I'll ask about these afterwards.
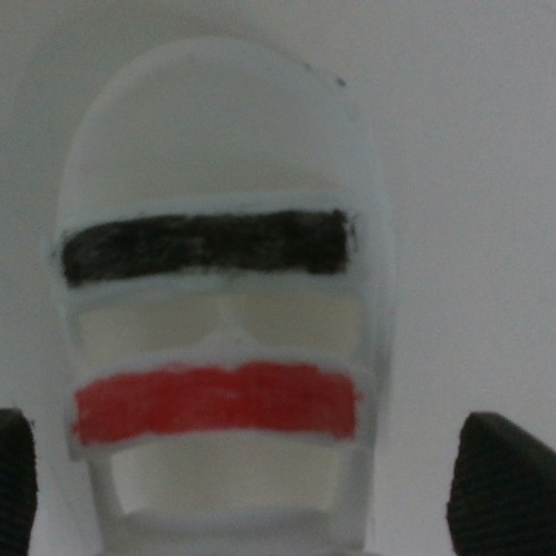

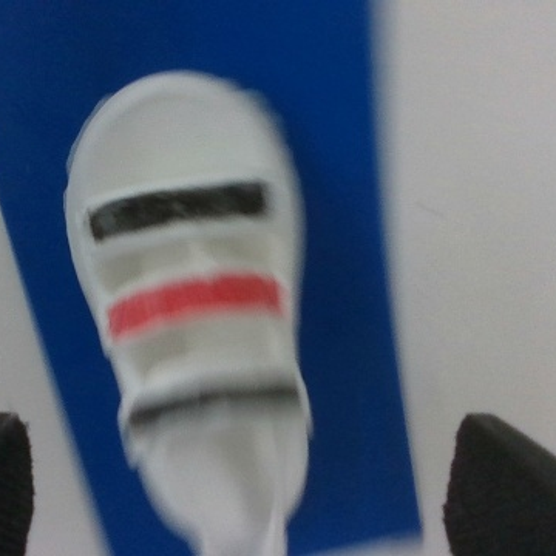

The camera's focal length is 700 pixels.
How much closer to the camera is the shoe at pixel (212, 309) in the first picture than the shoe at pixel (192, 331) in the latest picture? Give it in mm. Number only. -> 55
